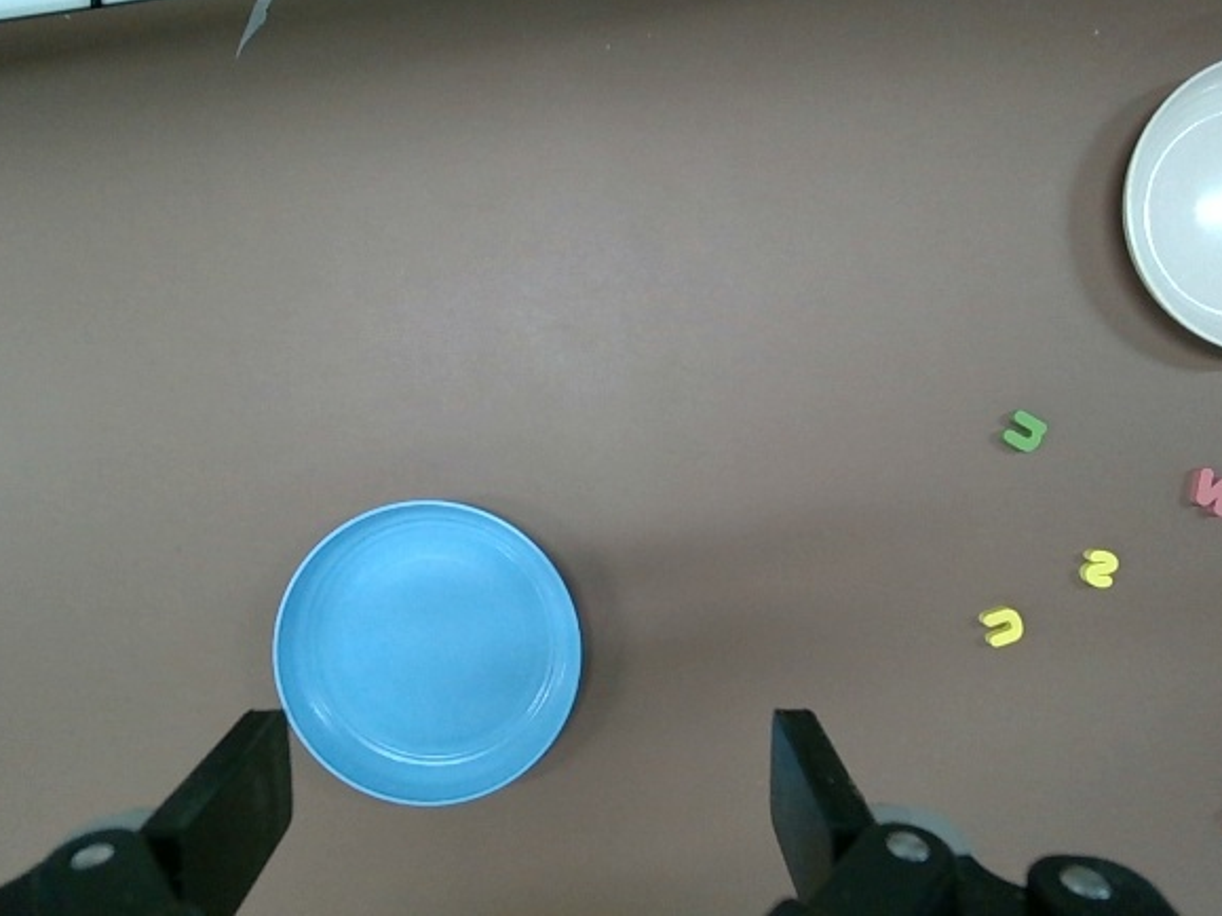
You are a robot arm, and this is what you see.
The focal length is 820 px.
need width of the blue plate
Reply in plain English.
The blue plate is approximately 198 millimetres in width.

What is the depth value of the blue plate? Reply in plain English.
The blue plate appears at a camera distance of 542 millimetres.

